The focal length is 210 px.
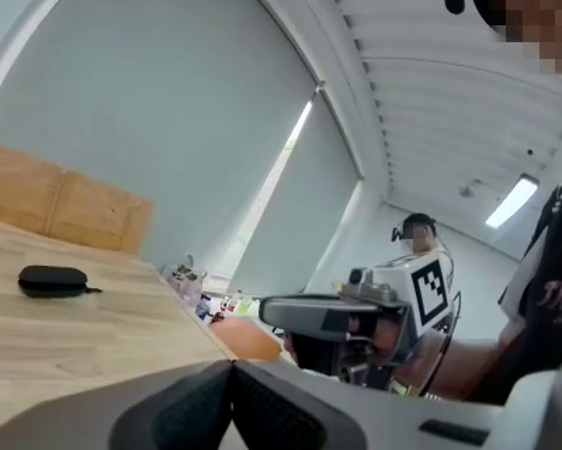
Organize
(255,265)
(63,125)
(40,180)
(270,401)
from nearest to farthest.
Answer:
(270,401) → (40,180) → (63,125) → (255,265)

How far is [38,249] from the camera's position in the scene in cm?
39.1

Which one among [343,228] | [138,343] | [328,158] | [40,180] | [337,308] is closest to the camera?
[337,308]

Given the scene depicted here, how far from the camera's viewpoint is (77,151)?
2.173ft

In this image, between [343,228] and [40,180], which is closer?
[40,180]

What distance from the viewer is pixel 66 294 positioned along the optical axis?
313 mm

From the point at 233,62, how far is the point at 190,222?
1079 mm

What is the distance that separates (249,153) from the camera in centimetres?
152.0

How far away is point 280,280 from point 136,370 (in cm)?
220.8

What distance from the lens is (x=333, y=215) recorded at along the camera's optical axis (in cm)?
294.0

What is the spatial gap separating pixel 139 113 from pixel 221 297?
1510 mm

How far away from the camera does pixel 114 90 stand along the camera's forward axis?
0.721 m

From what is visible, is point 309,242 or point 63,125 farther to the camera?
point 309,242

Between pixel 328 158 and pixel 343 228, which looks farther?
pixel 343 228

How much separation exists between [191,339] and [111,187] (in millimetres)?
684

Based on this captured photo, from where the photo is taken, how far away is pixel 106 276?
51.1 centimetres

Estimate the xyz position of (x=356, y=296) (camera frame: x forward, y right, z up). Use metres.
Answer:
(0.228, 0.085, -0.075)

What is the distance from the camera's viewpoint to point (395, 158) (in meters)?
2.923

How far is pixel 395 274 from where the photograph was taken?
0.200 metres

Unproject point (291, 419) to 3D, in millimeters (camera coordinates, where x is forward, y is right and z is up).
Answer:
(56, 7, -65)

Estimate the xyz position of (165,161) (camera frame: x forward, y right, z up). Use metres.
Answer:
(1.045, -0.615, 0.372)

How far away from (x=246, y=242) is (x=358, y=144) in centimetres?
189.5

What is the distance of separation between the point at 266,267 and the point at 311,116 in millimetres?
1517
